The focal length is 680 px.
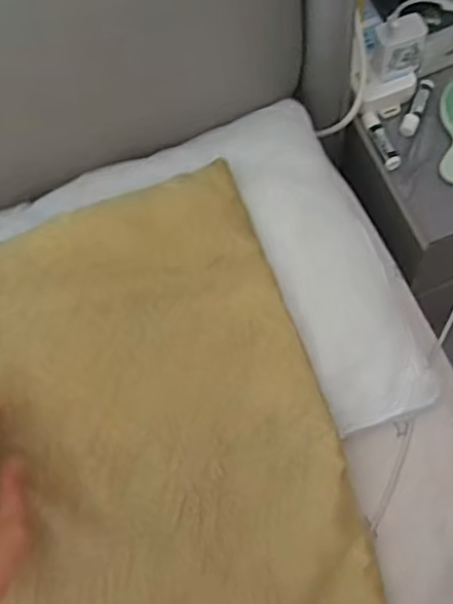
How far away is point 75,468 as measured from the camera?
0.53 meters

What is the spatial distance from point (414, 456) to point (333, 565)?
0.11m

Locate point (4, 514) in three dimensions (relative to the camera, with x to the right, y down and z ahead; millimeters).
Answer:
(-140, 137, 471)

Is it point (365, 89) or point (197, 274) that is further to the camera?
point (365, 89)

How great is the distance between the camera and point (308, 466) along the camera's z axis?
53.1 cm

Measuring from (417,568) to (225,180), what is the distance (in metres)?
0.35

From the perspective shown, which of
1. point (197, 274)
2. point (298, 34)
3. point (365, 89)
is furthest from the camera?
point (365, 89)

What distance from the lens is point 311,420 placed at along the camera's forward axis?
525mm

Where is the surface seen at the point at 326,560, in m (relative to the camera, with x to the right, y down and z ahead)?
(0.080, 0.202, 0.531)

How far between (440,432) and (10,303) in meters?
0.36

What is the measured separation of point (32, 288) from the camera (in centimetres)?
51.0

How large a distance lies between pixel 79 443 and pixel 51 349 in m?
0.07

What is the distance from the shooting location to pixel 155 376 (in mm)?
524

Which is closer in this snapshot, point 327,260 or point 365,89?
point 327,260

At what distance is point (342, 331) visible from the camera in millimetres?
532

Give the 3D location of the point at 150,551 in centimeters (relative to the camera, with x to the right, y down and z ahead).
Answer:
(-5.5, 19.1, 54.4)

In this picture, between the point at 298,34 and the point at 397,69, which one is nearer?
the point at 298,34

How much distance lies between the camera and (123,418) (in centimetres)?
52.6

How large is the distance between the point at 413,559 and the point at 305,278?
0.797ft

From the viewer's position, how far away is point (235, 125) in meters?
0.60

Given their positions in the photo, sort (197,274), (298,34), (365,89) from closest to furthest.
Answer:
(197,274), (298,34), (365,89)

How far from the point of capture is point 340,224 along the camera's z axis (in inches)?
21.83

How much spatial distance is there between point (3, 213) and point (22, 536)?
26.5 cm
